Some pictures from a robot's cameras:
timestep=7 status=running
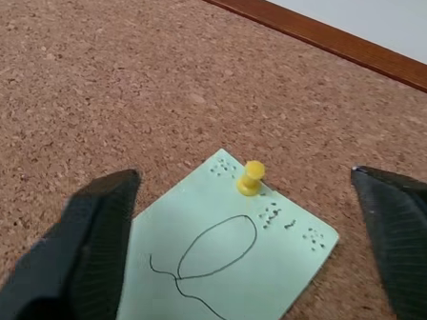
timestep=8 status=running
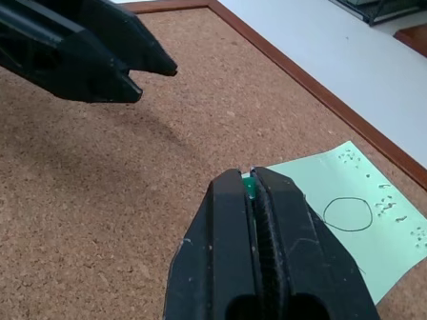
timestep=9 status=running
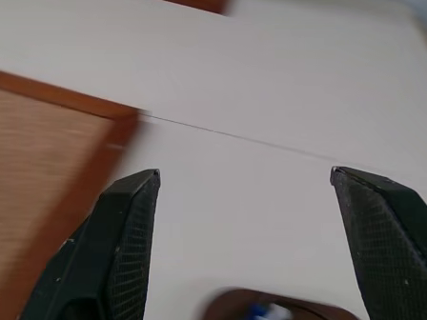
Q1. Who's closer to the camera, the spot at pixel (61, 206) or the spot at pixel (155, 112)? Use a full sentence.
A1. Measured from the camera, the closer of the spot at pixel (61, 206) and the spot at pixel (155, 112) is the spot at pixel (61, 206).

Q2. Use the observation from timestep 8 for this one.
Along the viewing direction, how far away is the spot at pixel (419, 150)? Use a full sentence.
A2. The camera's distance to the spot at pixel (419, 150) comes out to 29.5 centimetres.

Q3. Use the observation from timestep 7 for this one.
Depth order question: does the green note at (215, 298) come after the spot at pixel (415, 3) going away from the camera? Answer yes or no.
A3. no

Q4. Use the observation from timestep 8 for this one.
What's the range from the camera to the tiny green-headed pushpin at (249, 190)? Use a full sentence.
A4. Measured from the camera, the tiny green-headed pushpin at (249, 190) is 8.7 centimetres away.

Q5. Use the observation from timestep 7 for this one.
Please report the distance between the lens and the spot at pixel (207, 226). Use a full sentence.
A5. The camera sees the spot at pixel (207, 226) at a depth of 11.8 centimetres.

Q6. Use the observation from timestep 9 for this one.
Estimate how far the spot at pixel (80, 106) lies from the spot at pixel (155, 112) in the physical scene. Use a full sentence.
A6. The segment joining the spot at pixel (155, 112) and the spot at pixel (80, 106) has a length of 5.6 centimetres.

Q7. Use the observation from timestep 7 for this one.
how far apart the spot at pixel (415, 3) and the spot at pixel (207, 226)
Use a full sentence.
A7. The segment joining the spot at pixel (415, 3) and the spot at pixel (207, 226) has a length of 19.9 centimetres.

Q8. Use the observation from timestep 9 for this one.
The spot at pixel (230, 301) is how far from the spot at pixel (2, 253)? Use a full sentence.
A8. The estimated distance from the spot at pixel (230, 301) to the spot at pixel (2, 253) is 11.4 centimetres.

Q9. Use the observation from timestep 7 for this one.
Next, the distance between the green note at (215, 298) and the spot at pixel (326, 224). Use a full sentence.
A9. Between the green note at (215, 298) and the spot at pixel (326, 224), the distance is 4.2 centimetres.

